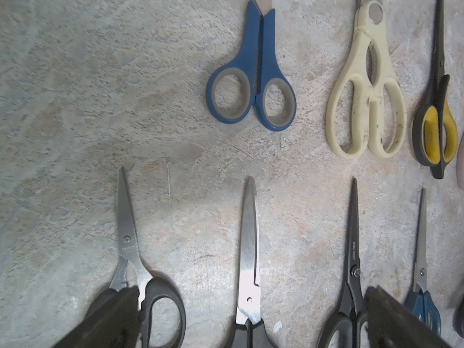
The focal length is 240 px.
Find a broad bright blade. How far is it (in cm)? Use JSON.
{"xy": [249, 289], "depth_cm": 17.4}
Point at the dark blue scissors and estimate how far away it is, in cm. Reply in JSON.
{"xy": [254, 56], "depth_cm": 16.0}
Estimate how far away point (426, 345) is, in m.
0.06
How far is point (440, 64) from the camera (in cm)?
23.7
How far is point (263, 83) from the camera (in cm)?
16.2
